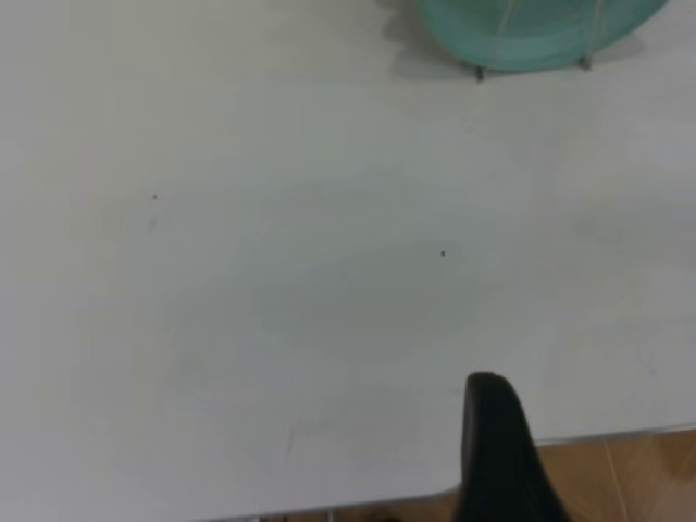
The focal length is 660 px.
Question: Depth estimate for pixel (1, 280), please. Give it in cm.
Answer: approx. 47.9 centimetres

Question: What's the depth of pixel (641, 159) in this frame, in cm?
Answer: approx. 49.1 centimetres

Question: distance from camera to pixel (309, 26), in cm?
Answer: approx. 56.5 centimetres

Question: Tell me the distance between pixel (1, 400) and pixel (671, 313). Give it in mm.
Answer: approx. 442 millimetres

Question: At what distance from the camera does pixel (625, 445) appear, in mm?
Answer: approx. 529 millimetres

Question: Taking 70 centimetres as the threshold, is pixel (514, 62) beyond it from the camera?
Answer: no

